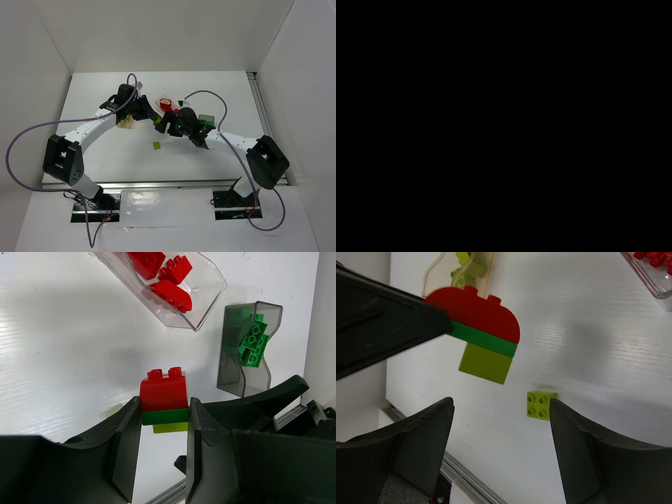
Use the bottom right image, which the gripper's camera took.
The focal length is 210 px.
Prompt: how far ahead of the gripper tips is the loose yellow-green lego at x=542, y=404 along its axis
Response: I'd say 4.8 centimetres.

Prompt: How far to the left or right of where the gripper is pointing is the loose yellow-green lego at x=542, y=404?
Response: It's 4.4 centimetres right.

